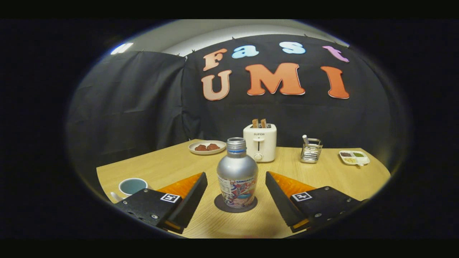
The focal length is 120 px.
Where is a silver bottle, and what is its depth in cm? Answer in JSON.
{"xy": [237, 174], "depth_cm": 17.9}
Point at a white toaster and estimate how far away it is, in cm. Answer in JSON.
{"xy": [260, 142], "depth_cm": 45.9}
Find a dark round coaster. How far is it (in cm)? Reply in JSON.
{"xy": [233, 210], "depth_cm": 20.8}
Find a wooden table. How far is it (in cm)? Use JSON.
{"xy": [168, 163], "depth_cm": 47.0}
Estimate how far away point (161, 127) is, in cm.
92.0
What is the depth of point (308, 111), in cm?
65.7
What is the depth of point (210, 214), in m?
0.20
